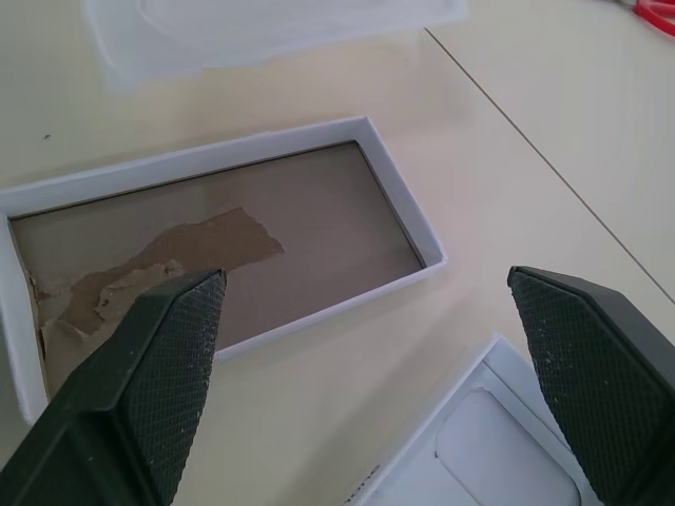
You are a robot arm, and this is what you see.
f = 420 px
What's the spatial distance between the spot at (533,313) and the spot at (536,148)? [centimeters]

~24.3 centimeters

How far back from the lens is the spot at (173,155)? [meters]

~0.197 meters

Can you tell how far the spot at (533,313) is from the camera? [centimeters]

~9.1 centimeters

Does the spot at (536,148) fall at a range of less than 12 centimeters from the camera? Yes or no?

no

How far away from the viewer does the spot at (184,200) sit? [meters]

~0.200 meters

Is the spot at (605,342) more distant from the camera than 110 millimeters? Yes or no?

no

